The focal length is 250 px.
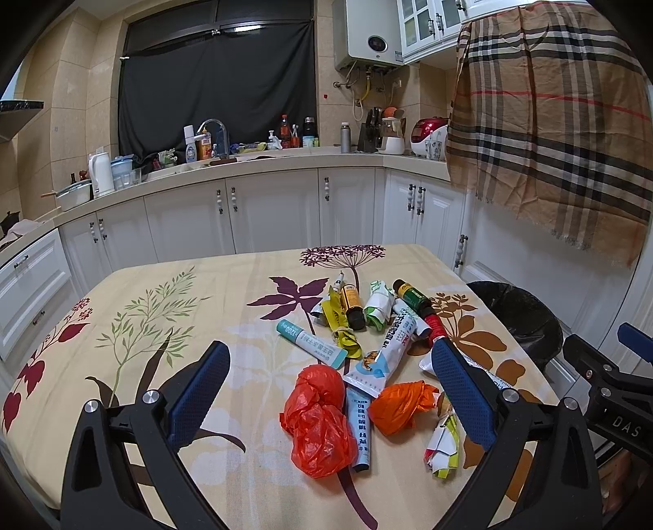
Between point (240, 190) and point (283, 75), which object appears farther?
point (283, 75)

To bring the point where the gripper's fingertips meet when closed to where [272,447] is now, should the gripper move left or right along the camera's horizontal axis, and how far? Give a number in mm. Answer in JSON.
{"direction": "left", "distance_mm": 47}

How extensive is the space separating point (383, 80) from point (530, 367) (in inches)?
75.20

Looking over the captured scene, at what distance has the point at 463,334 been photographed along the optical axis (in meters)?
0.28

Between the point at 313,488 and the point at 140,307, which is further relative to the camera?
the point at 140,307

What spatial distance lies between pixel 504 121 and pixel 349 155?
780 millimetres

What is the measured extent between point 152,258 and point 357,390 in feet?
4.20

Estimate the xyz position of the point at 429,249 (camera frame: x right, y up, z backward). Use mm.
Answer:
(406, 99, -959)

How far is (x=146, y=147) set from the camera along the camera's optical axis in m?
1.24

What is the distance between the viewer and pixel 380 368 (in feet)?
0.72

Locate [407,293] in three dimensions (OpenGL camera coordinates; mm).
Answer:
(105, -27, -328)

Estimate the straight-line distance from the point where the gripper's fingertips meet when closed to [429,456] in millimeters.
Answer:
131

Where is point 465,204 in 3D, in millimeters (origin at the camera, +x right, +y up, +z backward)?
(446, 230, -717)

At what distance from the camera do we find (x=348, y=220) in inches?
50.49

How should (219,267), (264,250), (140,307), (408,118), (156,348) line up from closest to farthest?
(156,348) → (140,307) → (219,267) → (264,250) → (408,118)

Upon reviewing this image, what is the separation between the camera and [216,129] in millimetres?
1322

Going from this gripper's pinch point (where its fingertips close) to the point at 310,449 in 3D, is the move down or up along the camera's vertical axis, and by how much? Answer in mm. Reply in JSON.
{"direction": "down", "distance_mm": 82}

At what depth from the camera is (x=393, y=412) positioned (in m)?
0.16

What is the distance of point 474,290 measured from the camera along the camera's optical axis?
20.35 inches

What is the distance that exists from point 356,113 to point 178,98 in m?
1.28

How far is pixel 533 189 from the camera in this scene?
0.41 meters

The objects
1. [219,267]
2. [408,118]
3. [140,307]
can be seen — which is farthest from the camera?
[408,118]

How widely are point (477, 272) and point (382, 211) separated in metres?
0.70

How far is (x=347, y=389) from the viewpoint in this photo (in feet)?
0.72

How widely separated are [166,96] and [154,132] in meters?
0.28

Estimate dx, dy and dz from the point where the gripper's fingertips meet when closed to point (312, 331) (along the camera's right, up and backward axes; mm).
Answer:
(-21, -35, -164)

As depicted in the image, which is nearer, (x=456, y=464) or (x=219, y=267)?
(x=456, y=464)
